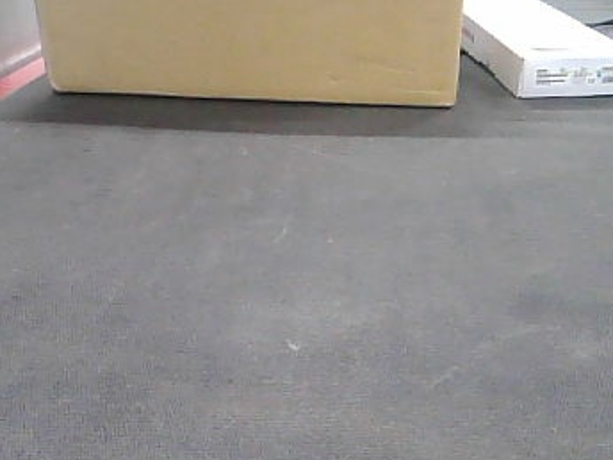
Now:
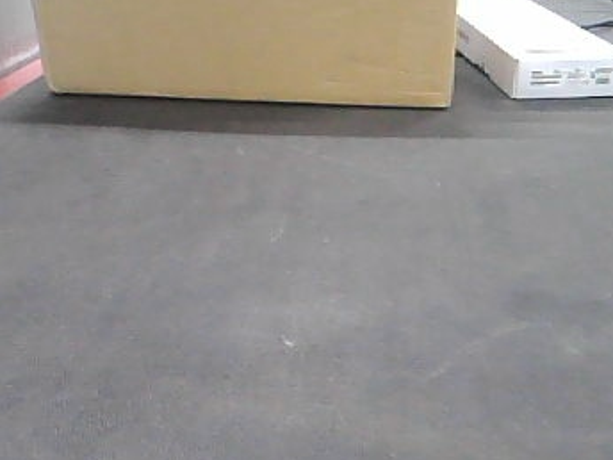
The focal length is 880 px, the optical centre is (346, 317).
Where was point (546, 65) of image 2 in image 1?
[551, 63]
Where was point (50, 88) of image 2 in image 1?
[53, 86]
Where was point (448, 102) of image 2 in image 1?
[453, 101]
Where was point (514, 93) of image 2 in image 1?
[519, 92]
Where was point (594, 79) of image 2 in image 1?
[600, 78]
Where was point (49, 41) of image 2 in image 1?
[51, 40]
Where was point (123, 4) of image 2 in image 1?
[126, 2]
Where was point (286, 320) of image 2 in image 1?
[290, 323]
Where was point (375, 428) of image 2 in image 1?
[381, 435]
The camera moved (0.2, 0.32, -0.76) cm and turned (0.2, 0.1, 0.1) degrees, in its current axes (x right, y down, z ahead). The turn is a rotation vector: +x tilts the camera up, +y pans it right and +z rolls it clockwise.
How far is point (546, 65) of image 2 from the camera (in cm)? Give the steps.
In image 1: (551, 63)
Lens distortion: small
With the camera's turn undone = (551, 63) rotated by (-0.2, -0.1, -0.1) degrees = (549, 66)
Shift in x = 549 - 546 = 3 px, too small to triangulate
Depth ≈ 100.9 cm
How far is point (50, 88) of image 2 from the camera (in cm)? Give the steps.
In image 1: (53, 86)
Lens distortion: small
With the camera's turn undone = (53, 86) rotated by (-0.2, -0.1, -0.1) degrees = (51, 90)
Shift in y = 90 - 88 = 2 px, too small to triangulate
Depth ≈ 100.5 cm
